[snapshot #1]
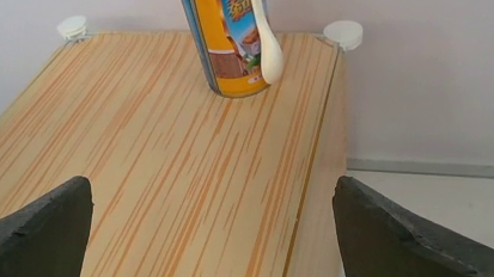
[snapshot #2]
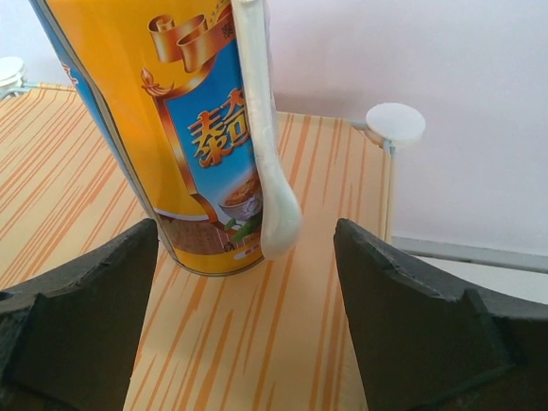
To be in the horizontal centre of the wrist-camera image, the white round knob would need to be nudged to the left.
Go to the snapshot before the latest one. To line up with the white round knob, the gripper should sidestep right.
